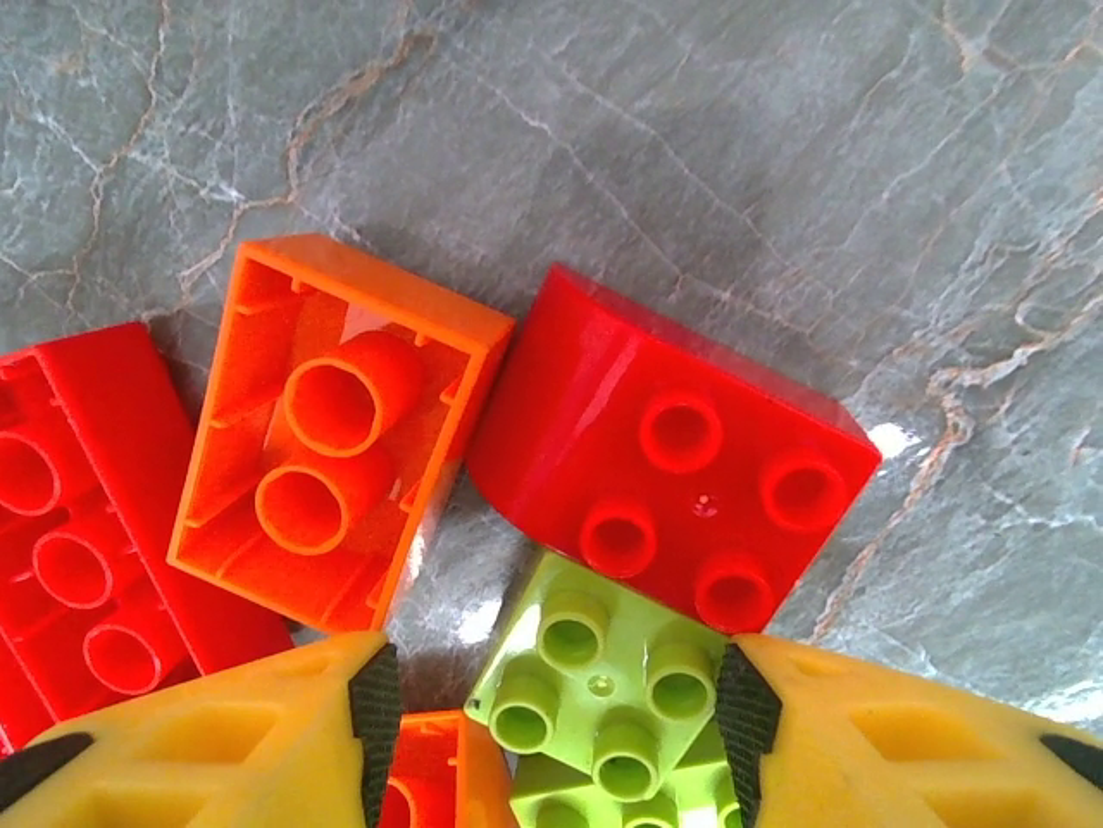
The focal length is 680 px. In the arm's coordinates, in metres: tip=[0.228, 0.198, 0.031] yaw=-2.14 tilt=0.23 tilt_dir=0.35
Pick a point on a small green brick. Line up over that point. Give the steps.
Small green brick: at (612, 692)
Spot straight below the gripper: (561, 661)
Gap right in the picture ≈ 0.007 m
Gap up in the picture ≈ -0.007 m
Picture right, in the arm's axes = (cos(yaw), sin(yaw)) = (cos(-2.14), sin(-2.14)) = (-0.539, -0.842)
Picture up, in the arm's axes = (-sin(yaw), cos(yaw)) = (0.842, -0.539)
Move = gap right × picture right + gap up × picture up = 0.007 × (-0.539, -0.842) + (-0.007) × (0.842, -0.539) = (-0.010, -0.002) m
New position = tip + move = (0.228, 0.198) + (-0.010, -0.002) = (0.218, 0.196) m
Length of the move = √((-0.010)² + (-0.002)²) = 0.010 m
Lined up to begin with (within 0.02 m)? 0.010 < 0.02, so yes
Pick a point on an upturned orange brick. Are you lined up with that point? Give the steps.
Upturned orange brick: at (336, 433)
Spot straight below the gripper: (561, 661)
Gap right in the picture ≈ -0.030 m
Gap up in the picture ≈ 0.032 m
Picture right, in the arm's axes = (cos(yaw), sin(yaw)) = (cos(-2.14), sin(-2.14)) = (-0.539, -0.842)
Picture up, in the arm's axes = (-sin(yaw), cos(yaw)) = (0.842, -0.539)
Move = gap right × picture right + gap up × picture up = -0.030 × (-0.539, -0.842) + 0.032 × (0.842, -0.539) = (0.043, 0.008) m
New position = tip + move = (0.228, 0.198) + (0.043, 0.008) = (0.271, 0.206) m
Length of the move = √(0.043² + 0.008²) = 0.044 m
Lined up (within 0.02 m)? 0.044 ≥ 0.02, so no
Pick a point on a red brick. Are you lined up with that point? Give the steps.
Red brick: at (673, 456)
Spot straight below the gripper: (561, 661)
Gap right in the picture ≈ 0.014 m
Gap up in the picture ≈ 0.032 m
Picture right, in the arm's axes = (cos(yaw), sin(yaw)) = (cos(-2.14), sin(-2.14)) = (-0.539, -0.842)
Picture up, in the arm's axes = (-sin(yaw), cos(yaw)) = (0.842, -0.539)
Move = gap right × picture right + gap up × picture up = 0.014 × (-0.539, -0.842) + 0.032 × (0.842, -0.539) = (0.019, -0.029) m
New position = tip + move = (0.228, 0.198) + (0.019, -0.029) = (0.247, 0.169) m
Length of the move = √(0.019² + (-0.029)²) = 0.035 m
Lined up (within 0.02 m)? 0.035 ≥ 0.02, so no
